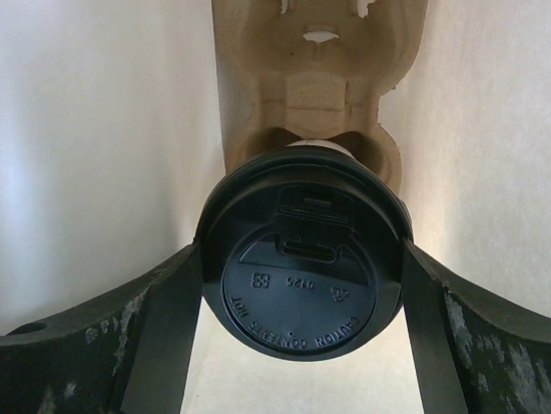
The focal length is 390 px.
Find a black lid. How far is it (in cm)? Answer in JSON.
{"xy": [303, 231], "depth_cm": 14.0}
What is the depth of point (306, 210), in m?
0.137
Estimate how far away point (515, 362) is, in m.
0.062
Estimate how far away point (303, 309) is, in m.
0.150
